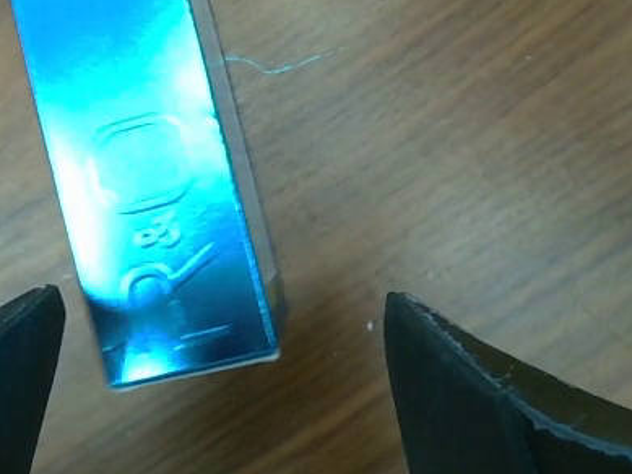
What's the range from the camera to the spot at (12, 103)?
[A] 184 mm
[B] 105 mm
A
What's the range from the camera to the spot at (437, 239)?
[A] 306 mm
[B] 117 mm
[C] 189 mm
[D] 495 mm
C
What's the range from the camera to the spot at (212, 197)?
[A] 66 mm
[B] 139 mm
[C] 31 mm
B
